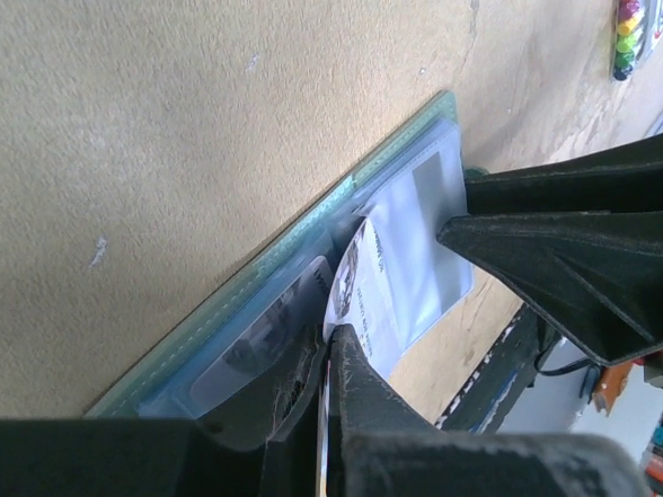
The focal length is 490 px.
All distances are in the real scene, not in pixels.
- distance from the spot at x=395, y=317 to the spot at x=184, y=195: 108mm
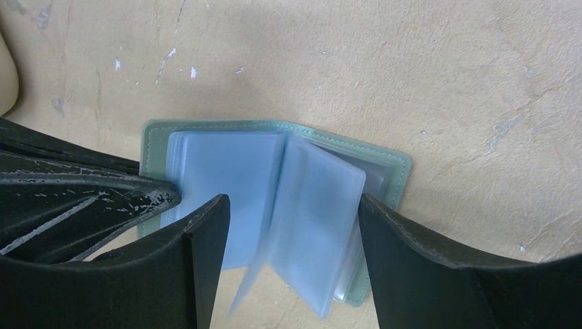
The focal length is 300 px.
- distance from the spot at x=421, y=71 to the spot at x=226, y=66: 117mm
